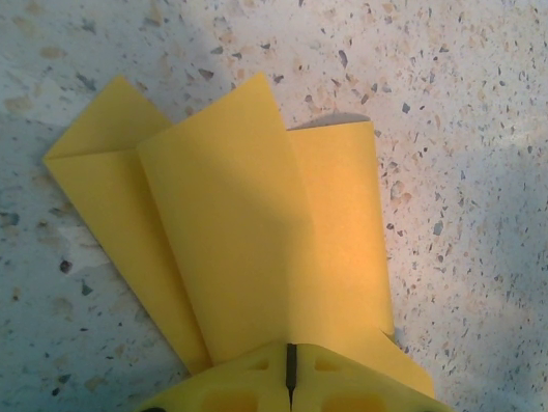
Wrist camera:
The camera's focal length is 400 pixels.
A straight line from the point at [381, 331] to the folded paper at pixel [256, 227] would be 52 mm long.
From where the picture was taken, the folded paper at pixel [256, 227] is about 83 mm away.
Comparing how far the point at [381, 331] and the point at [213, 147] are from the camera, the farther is the point at [381, 331].
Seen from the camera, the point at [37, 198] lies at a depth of 66 mm.
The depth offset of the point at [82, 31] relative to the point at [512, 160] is -77 mm.
